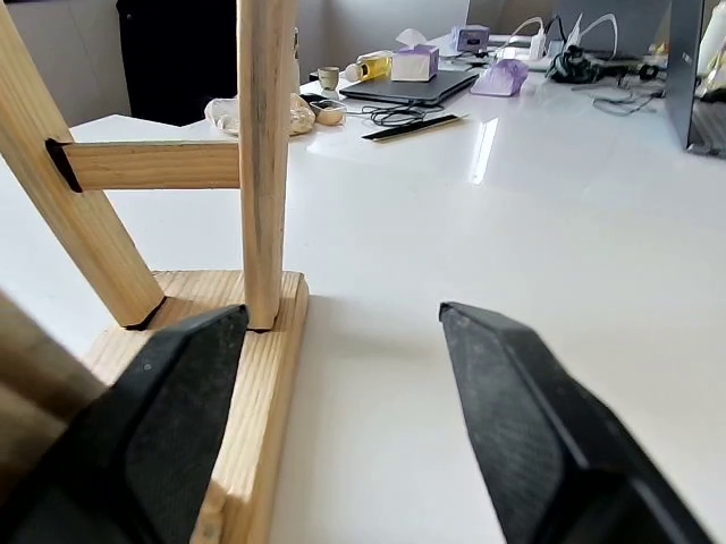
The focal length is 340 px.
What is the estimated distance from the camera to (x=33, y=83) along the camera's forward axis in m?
0.161

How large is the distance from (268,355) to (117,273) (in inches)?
4.26

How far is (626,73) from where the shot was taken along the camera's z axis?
0.798 metres

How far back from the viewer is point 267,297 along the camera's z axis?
207 mm

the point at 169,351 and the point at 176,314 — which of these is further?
the point at 176,314

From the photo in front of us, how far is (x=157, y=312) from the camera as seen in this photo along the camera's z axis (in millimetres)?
245

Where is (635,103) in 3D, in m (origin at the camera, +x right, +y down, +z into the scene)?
(0.539, -0.363, 0.659)

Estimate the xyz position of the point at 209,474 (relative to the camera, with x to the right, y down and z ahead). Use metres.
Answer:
(-0.032, 0.040, 0.076)

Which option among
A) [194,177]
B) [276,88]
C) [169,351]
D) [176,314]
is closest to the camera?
[169,351]

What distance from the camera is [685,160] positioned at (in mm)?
468

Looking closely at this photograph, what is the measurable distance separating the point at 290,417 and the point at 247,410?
0.034 metres

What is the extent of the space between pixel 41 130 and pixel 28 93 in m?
0.017

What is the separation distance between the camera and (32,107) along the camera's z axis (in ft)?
0.533

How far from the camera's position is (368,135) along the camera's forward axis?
0.586 metres

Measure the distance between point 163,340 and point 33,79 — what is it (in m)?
0.185

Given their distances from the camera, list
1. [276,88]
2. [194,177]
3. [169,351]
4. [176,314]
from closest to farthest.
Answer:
[169,351]
[276,88]
[194,177]
[176,314]

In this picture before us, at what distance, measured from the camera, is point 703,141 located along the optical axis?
0.498 meters

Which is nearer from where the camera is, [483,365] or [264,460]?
[483,365]

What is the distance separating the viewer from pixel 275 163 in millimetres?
162

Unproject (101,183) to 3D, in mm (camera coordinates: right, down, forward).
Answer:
(-136, -58, 184)

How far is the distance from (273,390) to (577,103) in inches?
31.38

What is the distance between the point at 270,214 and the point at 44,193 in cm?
11.8

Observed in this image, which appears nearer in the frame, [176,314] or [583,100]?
[176,314]
